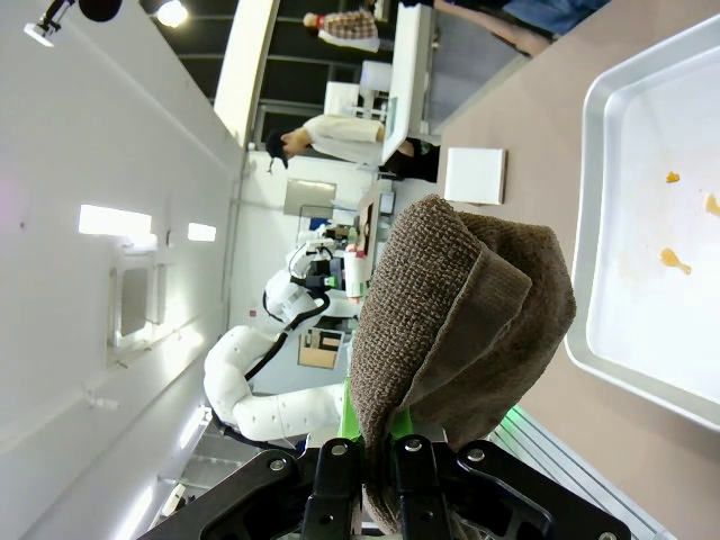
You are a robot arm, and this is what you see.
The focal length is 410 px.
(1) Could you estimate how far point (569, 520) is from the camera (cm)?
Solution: 7.1 cm
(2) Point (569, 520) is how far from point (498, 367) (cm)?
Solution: 7.0 cm
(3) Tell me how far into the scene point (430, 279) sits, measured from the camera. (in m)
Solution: 0.107 m
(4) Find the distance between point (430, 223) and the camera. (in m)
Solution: 0.107 m
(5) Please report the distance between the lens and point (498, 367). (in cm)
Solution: 13.7 cm
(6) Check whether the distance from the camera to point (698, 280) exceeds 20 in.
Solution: no
